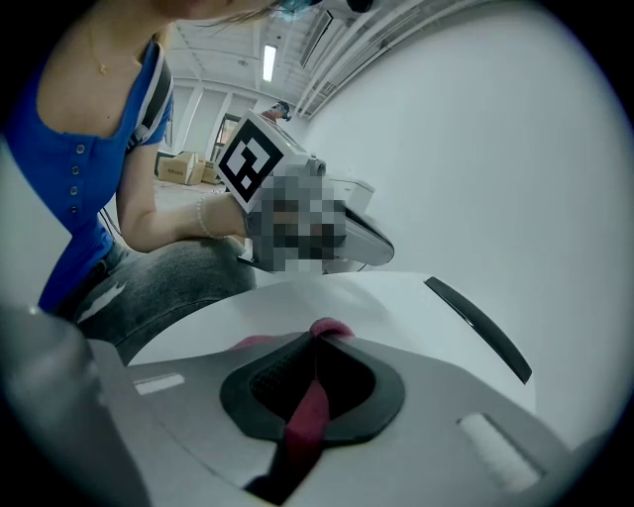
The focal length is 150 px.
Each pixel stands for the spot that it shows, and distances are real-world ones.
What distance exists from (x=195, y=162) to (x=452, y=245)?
12.349 feet

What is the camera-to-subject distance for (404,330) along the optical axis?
0.161m

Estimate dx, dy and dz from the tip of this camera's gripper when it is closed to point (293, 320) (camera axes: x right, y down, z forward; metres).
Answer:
(-0.017, 0.009, 0.036)

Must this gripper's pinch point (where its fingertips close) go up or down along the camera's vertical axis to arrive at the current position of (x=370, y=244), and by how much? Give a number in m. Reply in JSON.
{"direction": "up", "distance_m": 0.066}

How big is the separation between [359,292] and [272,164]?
0.615 feet

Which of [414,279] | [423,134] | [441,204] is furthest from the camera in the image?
[423,134]

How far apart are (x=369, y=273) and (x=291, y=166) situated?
0.225 metres

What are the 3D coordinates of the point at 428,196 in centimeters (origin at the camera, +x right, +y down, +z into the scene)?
(48.3, -26.9, 53.6)

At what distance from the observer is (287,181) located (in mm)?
117

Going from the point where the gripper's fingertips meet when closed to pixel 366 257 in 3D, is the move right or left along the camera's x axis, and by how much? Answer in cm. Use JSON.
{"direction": "right", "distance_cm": 5.5}

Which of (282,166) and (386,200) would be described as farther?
(386,200)

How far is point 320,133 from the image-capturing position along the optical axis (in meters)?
2.110

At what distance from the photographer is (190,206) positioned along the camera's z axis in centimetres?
15.9

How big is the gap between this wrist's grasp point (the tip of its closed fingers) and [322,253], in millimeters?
72

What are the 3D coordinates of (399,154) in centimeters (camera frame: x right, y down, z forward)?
(47.0, -59.0, 69.0)

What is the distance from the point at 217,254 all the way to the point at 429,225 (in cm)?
69.8

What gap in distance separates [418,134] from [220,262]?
3.412 ft

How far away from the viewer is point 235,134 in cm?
10.3

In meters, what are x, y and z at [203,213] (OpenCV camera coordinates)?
(-0.143, -0.057, 0.158)

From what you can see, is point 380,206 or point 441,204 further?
point 380,206

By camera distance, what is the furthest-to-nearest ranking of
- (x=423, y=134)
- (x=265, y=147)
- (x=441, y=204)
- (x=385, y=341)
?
(x=423, y=134) → (x=441, y=204) → (x=385, y=341) → (x=265, y=147)

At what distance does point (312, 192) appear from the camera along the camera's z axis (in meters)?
0.134

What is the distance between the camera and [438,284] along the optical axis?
0.912 ft

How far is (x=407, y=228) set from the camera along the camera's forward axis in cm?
61.3

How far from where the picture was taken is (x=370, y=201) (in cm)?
85.3

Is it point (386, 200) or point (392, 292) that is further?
point (386, 200)

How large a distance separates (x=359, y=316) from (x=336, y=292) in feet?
0.143
